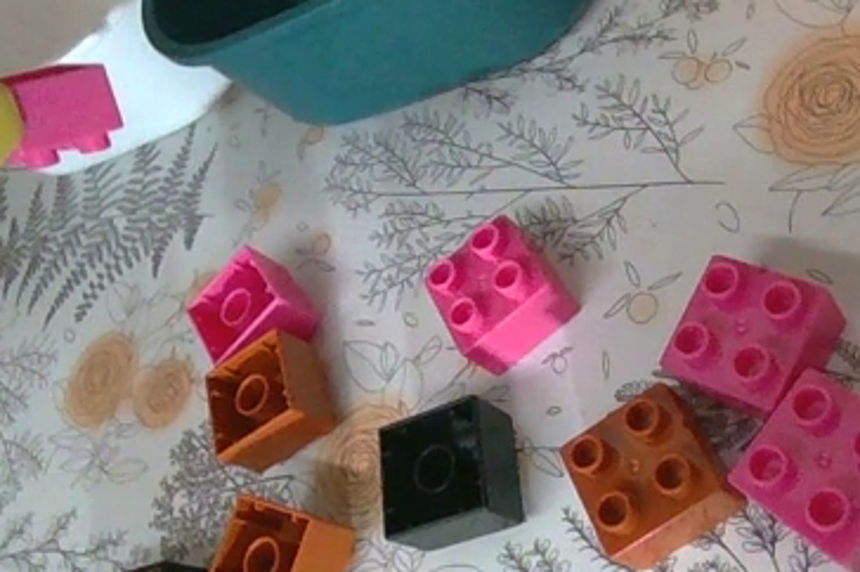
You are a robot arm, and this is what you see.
object width the black lego ... 38 mm
the black lego distance to camera ... 239 mm
